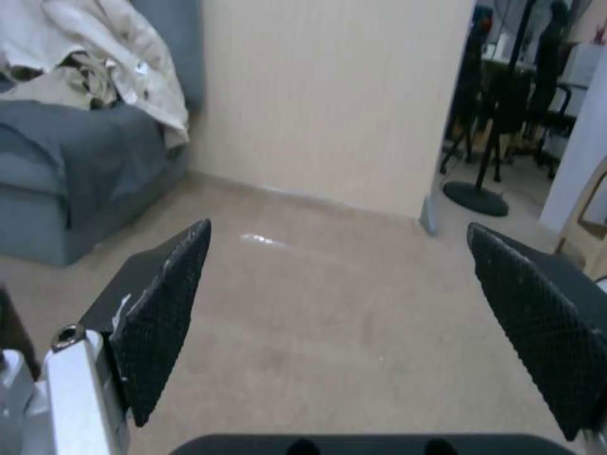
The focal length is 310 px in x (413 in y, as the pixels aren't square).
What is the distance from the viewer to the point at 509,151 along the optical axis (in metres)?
3.20

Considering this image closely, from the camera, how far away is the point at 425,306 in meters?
1.01

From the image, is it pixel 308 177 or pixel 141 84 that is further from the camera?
pixel 308 177

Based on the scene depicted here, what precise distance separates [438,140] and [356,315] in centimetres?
83.1

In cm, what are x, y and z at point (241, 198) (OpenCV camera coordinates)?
(-26.2, -11.1, 136.5)

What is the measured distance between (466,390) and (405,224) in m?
0.78

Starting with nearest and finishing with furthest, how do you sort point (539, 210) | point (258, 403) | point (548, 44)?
point (258, 403) < point (539, 210) < point (548, 44)

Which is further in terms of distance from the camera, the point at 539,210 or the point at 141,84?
the point at 539,210

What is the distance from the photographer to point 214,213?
48.40 inches

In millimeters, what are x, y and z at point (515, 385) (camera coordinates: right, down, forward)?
(556, 299, 806)

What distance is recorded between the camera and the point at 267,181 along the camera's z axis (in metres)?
1.50

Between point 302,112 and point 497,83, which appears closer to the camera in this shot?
point 302,112

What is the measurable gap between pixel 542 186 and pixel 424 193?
5.825ft

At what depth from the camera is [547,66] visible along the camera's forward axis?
2909mm

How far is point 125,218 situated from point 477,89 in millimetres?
2214

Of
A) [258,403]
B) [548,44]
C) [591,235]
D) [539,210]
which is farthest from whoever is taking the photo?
[548,44]

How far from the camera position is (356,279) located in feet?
3.45

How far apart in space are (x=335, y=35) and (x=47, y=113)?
3.332 feet

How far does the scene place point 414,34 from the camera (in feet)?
4.18

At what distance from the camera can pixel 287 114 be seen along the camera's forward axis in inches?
55.03

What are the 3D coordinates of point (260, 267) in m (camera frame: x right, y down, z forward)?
(-0.132, 0.085, 1.008)

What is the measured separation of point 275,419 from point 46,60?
1.15 metres

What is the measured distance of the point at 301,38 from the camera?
130.1 centimetres
